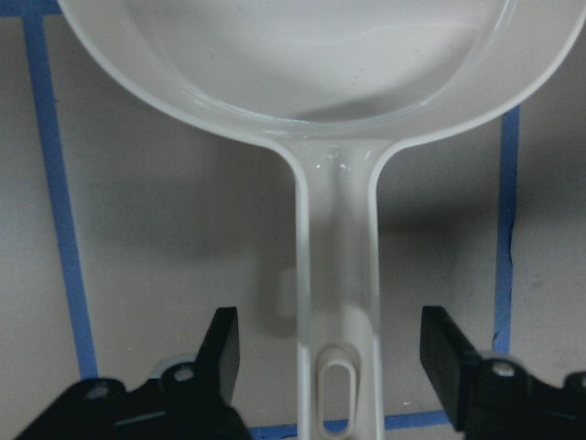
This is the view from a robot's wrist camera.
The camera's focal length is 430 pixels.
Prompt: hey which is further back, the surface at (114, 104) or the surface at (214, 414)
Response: The surface at (114, 104)

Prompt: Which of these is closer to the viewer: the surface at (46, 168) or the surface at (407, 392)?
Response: The surface at (46, 168)

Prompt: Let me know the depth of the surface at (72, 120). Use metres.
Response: Roughly 0.214 meters

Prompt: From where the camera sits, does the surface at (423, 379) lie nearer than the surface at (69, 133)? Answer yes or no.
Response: No

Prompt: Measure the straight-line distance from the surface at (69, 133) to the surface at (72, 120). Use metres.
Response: Roughly 0.007 meters

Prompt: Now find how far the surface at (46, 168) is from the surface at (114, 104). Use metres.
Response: Roughly 0.048 meters

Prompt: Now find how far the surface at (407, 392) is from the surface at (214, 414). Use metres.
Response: Roughly 0.201 meters

